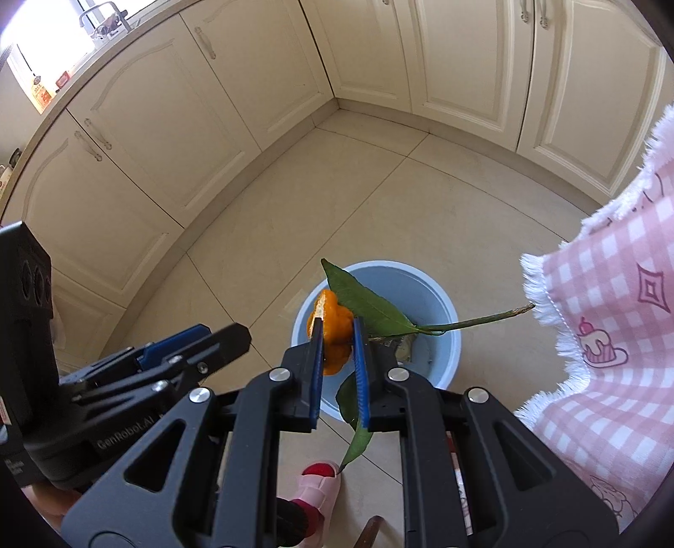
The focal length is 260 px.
Of the two, the point at (191, 144) and the point at (529, 253), which one is farther back?

point at (191, 144)

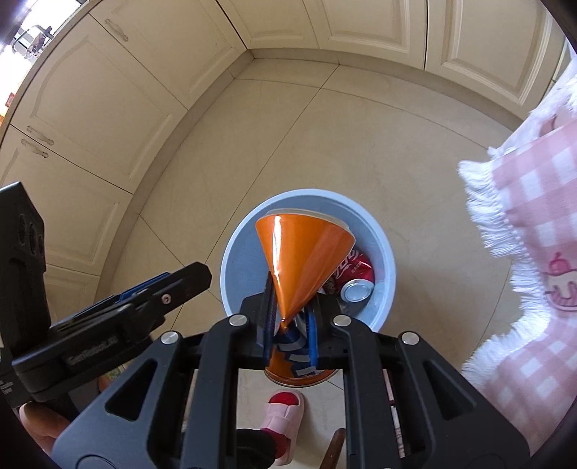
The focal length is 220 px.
Of the two, the point at (130, 151) and the point at (369, 179), which one is farther back?

point at (130, 151)

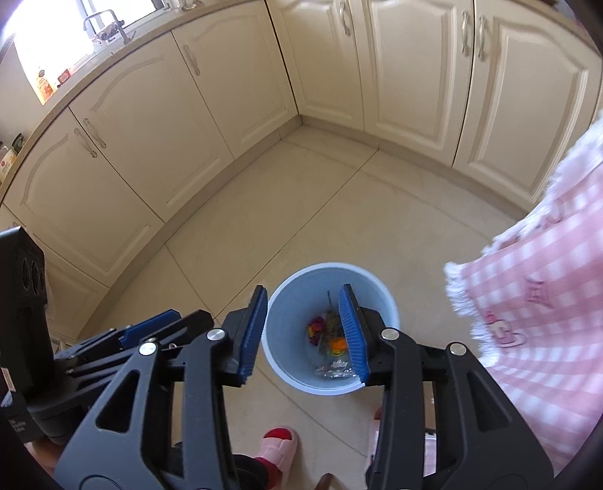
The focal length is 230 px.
Of the two, the point at (335, 137) and the point at (300, 336), which one is farther back?

point at (335, 137)

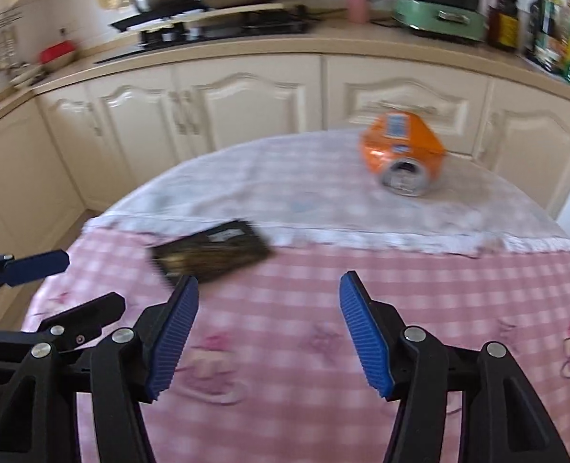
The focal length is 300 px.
Of the two, the point at (59, 178) and the point at (266, 434), which one is farther back?

point at (59, 178)

